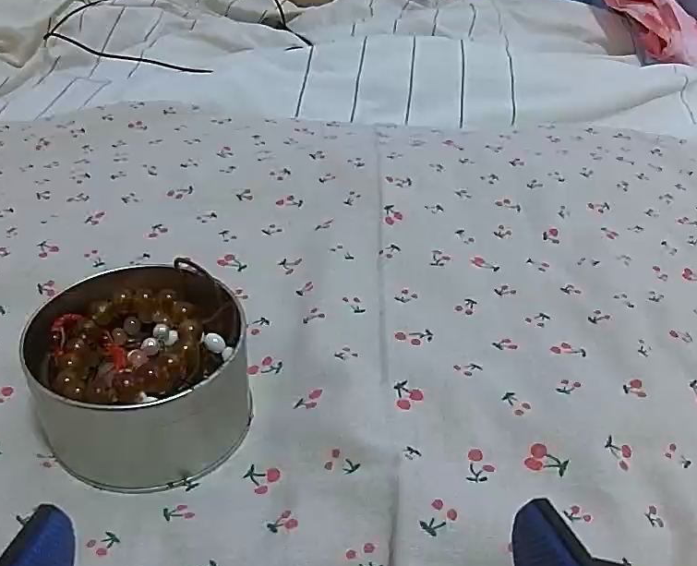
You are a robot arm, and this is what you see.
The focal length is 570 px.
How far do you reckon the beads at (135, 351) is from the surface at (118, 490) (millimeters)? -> 60 millimeters.
